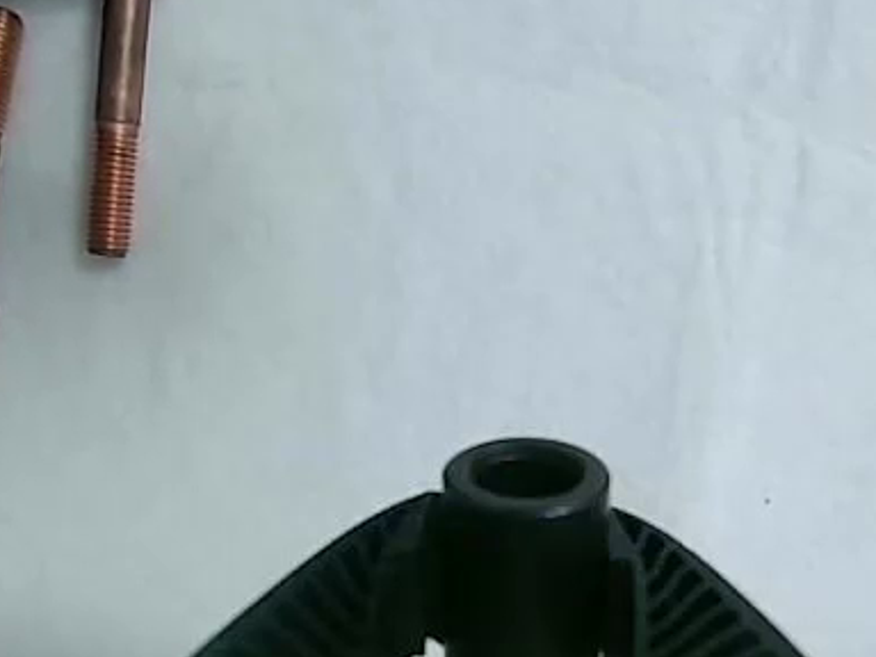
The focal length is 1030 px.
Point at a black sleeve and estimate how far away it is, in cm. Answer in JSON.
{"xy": [523, 628], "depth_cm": 12.1}
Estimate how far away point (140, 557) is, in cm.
23.7
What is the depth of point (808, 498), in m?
0.261
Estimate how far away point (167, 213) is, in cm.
23.8
